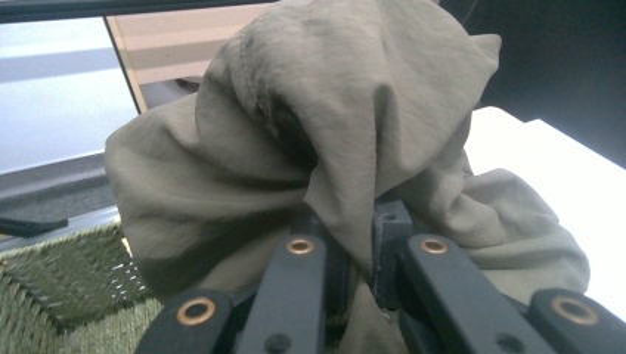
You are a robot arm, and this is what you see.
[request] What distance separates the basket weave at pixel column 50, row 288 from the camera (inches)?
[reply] From the viewpoint of this photo, the basket weave at pixel column 50, row 288 is 10.9 in away.
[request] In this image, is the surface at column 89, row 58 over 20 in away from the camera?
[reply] yes
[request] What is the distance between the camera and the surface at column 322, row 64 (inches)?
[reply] Looking through the camera, the surface at column 322, row 64 is about 3.3 in away.
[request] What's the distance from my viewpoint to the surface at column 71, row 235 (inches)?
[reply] The camera sees the surface at column 71, row 235 at a depth of 10.2 in.
